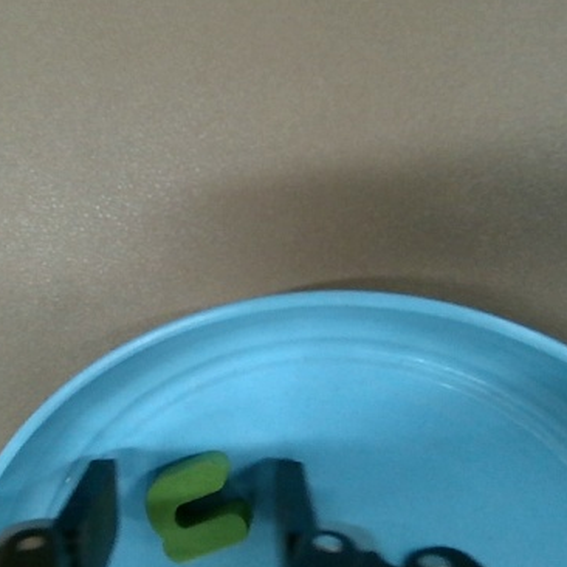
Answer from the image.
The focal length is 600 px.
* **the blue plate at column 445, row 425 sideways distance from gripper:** 64 millimetres right
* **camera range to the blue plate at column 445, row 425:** 150 millimetres
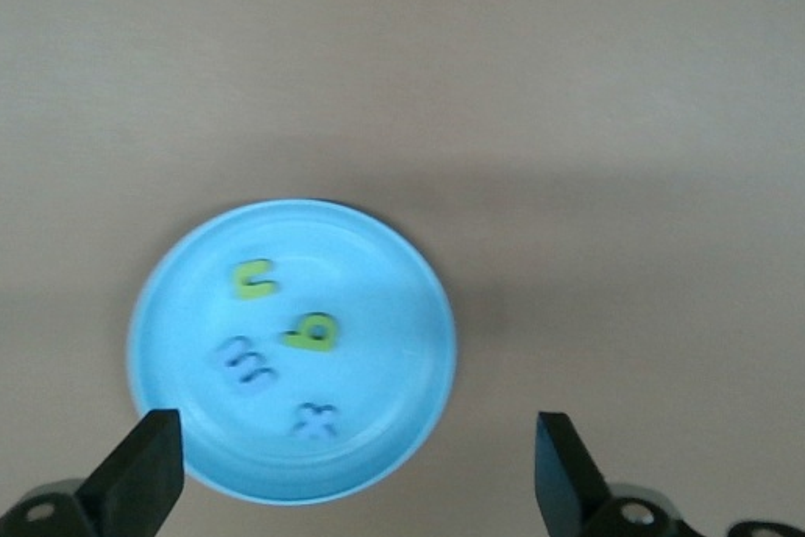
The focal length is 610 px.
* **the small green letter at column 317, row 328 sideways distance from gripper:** 42 millimetres left
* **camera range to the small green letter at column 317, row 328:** 399 millimetres
